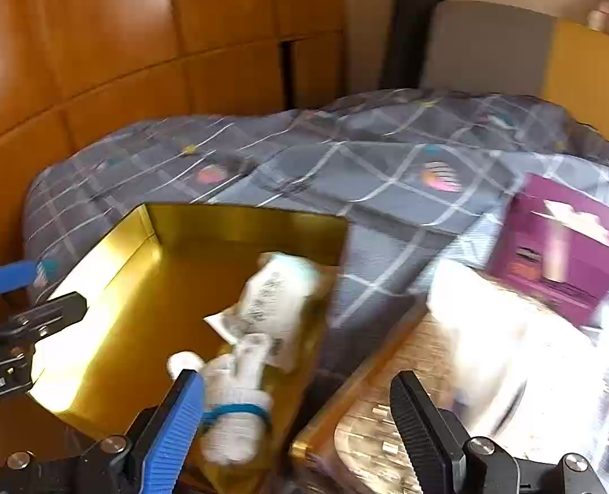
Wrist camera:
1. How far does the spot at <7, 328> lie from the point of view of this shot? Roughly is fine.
The depth at the spot at <7, 328> is 112 millimetres.
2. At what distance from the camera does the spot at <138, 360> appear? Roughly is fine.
The depth at the spot at <138, 360> is 289 millimetres.
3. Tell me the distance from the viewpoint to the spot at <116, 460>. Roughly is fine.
In this image, the depth of the spot at <116, 460> is roughly 60 millimetres.
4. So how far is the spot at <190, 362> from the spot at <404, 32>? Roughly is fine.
The segment joining the spot at <190, 362> and the spot at <404, 32> has a length of 1160 millimetres.
